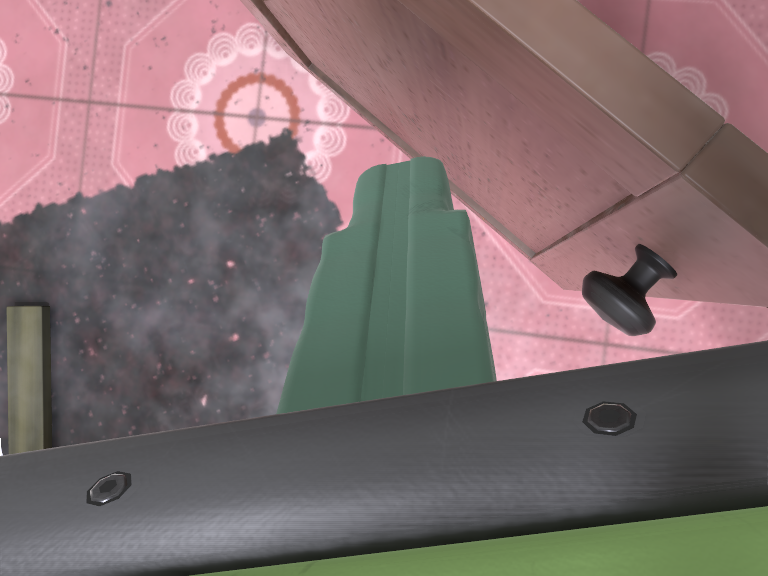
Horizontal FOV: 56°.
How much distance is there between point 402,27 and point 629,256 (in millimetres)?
148

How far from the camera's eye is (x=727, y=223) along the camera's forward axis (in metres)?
0.190

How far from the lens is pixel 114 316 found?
1.035 meters

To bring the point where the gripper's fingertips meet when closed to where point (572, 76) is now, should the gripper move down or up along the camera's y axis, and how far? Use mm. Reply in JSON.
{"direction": "up", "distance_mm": 34}

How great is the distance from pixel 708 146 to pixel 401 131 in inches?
23.59

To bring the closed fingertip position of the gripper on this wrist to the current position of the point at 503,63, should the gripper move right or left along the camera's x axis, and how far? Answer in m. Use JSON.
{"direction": "right", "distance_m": 0.030}

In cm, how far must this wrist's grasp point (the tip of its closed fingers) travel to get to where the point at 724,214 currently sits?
8.1

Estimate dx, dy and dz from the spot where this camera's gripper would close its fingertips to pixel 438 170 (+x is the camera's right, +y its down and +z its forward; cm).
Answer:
(0.6, -0.6, -1.7)

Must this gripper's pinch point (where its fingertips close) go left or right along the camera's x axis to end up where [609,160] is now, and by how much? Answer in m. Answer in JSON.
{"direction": "right", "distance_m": 0.063}

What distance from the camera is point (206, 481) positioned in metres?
0.072

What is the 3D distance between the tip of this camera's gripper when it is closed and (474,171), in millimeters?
415

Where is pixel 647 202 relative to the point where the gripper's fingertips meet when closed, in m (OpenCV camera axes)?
(0.078, -0.006, 0.047)

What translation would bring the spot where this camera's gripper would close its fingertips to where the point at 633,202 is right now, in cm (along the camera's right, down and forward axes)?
(7.9, -0.8, 6.2)

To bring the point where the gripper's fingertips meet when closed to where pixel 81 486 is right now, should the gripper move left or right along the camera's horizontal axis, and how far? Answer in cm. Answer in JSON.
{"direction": "left", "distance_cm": 3.8}

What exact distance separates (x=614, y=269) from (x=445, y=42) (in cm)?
18.7

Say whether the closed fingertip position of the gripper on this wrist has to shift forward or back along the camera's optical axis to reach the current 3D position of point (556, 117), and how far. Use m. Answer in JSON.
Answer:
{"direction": "forward", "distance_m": 0.042}

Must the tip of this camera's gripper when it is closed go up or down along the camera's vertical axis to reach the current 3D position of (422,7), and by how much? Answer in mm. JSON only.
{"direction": "up", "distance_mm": 69}

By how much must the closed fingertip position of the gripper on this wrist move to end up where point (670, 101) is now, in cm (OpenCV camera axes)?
(6.7, -2.6, 0.0)

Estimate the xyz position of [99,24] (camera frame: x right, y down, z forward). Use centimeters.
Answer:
(-40.6, -37.6, 103.5)

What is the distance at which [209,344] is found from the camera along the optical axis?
1015 millimetres
